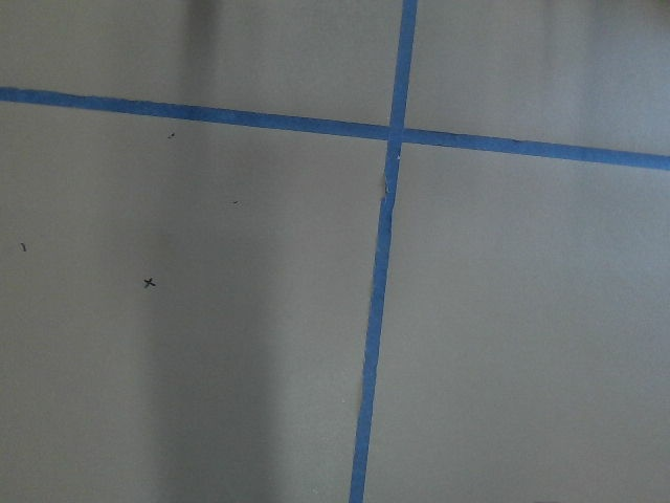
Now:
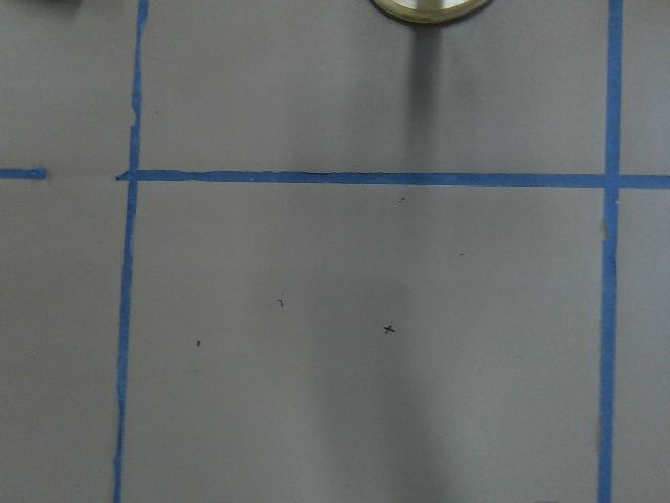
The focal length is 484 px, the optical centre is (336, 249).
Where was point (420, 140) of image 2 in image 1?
[196, 68]
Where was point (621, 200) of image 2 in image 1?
[403, 155]
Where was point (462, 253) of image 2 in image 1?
[235, 200]
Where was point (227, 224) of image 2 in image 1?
out of view
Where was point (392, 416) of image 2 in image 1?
[148, 377]
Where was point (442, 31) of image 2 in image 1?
out of view
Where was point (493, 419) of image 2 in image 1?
[257, 381]
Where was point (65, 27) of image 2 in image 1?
out of view
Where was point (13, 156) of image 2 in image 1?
out of view
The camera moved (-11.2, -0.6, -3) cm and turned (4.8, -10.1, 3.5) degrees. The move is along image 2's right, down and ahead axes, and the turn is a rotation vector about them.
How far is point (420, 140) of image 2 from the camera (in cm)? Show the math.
In image 1: (196, 68)
Lens distortion: small
Without the rotation = (196, 68) rotated by (-4.8, 10.1, -3.5) degrees = (278, 124)
Parallax in x = 278 - 420 = -142 px
Pixels from centre = 278 - 336 = -58 px
Depth = (focal length * move right - pixels from centre * move ahead) / parallax = (484 * (-11.2) - (-58) * (-3)) / (-142) = (-5420.8 - 174) / (-142) = -5594.8 / (-142) = 39.4 cm
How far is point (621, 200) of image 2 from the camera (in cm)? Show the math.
In image 1: (403, 155)
Lens distortion: small
Without the rotation = (403, 155) rotated by (-4.8, 10.1, -3.5) degrees = (487, 187)
Parallax in x = 487 - 621 = -134 px
Pixels from centre = 487 - 336 = 151 px
Depth = (focal length * move right - pixels from centre * move ahead) / parallax = (484 * (-11.2) - 151 * (-3)) / (-134) = (-5420.8 - (-453)) / (-134) = -4967.8 / (-134) = 37.1 cm
